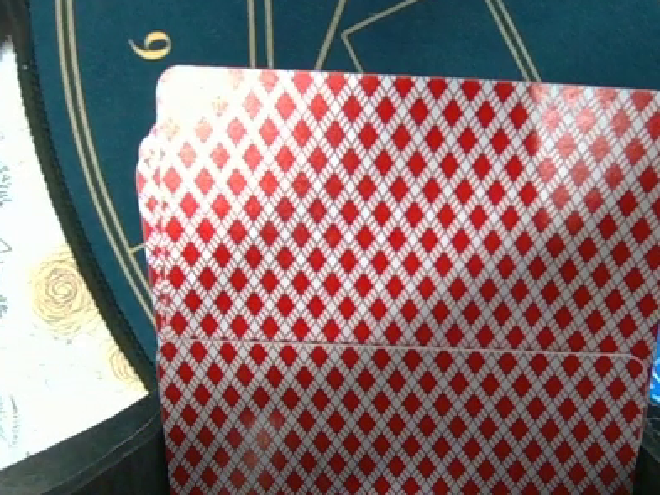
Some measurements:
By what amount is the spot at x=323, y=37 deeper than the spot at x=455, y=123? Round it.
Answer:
Approximately 22 cm.
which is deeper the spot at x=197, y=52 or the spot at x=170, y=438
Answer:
The spot at x=197, y=52.
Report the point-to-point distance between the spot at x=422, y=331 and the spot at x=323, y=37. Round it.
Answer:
Approximately 23 cm.
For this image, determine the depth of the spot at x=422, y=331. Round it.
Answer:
Approximately 9 cm.
